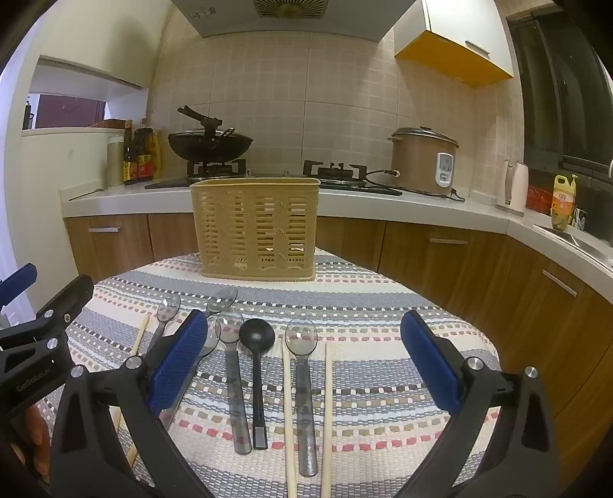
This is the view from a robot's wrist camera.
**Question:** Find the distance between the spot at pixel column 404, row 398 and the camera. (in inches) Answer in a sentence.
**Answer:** The depth of the spot at pixel column 404, row 398 is 6.6 inches.

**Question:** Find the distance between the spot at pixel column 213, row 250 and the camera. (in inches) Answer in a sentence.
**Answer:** The depth of the spot at pixel column 213, row 250 is 13.5 inches.

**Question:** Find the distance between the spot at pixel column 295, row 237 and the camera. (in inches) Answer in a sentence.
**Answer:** The depth of the spot at pixel column 295, row 237 is 13.2 inches.

